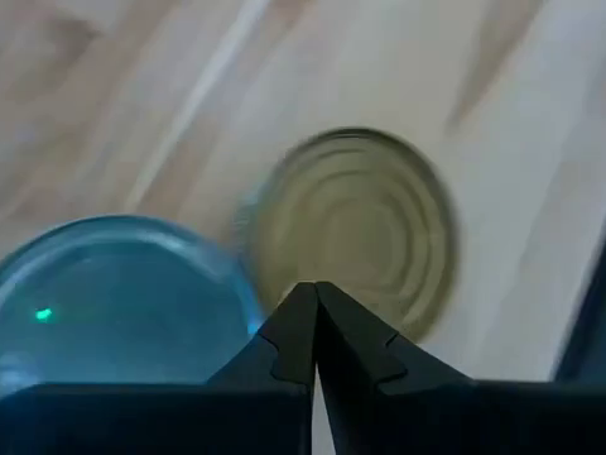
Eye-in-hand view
In three-dimensional space, how far apart are the point at (298, 225) and the point at (301, 19)? (Unit: cm) Return JSON.
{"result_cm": 9.7}
what depth is the point at (463, 321) at
(Unit: cm) Return JSON.
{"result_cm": 20.7}
Measure the straight-line distance from the point at (384, 80) to the point at (42, 199). (Unit: cm) Return JSON.
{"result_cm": 15.2}
Could you figure out which of the point at (301, 19) and the point at (159, 159) is farther away? Return JSON.
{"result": "point at (301, 19)"}
Which is nearer to the camera, would you say: the point at (95, 220) or the point at (42, 199)? Return JSON.
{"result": "point at (95, 220)"}
Which is further off, the point at (298, 225) or the point at (384, 80)? Return JSON.
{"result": "point at (384, 80)"}
What's the straight distance from the point at (463, 321) over to the point at (159, 159)? (Unit: cm) Return JSON.
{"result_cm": 16.2}
